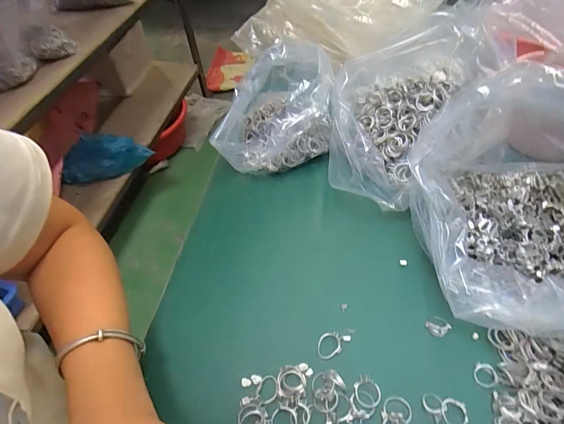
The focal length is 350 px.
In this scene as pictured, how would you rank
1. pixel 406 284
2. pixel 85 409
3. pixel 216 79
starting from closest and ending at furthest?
pixel 85 409
pixel 406 284
pixel 216 79

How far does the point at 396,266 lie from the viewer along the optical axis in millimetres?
370

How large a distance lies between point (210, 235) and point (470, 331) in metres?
0.28

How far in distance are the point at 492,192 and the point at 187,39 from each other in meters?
2.02

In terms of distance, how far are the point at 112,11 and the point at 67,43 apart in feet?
0.69

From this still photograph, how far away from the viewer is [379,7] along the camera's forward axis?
0.69m

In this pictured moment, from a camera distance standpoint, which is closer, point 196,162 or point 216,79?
point 196,162

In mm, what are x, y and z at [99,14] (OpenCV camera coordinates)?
(-532, -574, 1031)

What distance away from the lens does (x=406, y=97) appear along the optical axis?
1.406ft

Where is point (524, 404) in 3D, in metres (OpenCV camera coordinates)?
(0.182, 0.144, 0.265)

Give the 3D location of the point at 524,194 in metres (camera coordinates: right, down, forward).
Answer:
(0.216, -0.016, 0.314)

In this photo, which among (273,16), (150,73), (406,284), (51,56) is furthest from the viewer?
(150,73)

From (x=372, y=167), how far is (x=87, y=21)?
1025mm

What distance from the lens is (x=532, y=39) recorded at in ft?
1.46

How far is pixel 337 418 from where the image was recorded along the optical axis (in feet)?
0.92

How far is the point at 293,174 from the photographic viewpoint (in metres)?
0.46

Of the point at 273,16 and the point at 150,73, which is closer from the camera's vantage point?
the point at 273,16

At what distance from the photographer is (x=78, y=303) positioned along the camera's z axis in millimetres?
282

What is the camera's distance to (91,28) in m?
1.01

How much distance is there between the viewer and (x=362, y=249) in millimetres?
382

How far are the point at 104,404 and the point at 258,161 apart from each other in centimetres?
30.2

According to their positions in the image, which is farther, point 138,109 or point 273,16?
point 138,109

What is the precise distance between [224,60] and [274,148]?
1729 mm
